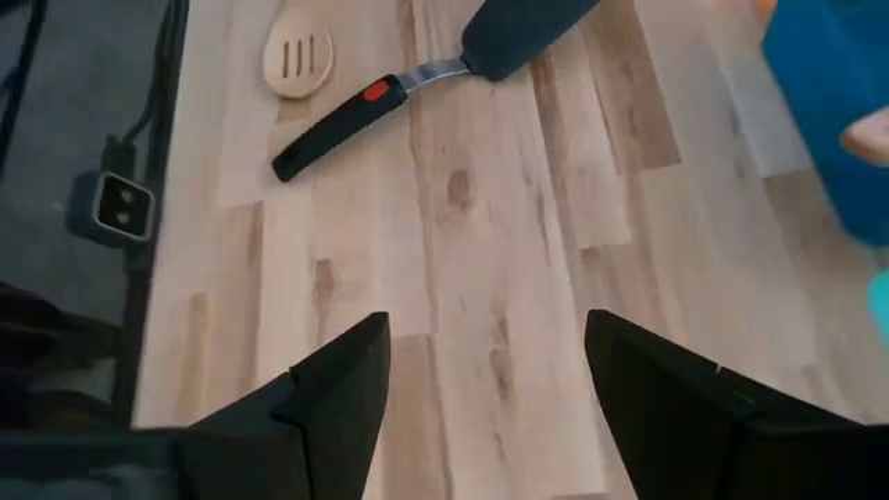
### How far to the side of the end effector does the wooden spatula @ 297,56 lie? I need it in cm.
left by 15.3

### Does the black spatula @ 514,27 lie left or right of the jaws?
right

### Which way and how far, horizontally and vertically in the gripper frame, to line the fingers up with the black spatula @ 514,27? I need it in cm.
right by 3.3 / up by 9.4

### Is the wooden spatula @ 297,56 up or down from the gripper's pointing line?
up

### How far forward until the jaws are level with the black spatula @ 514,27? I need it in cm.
28.0

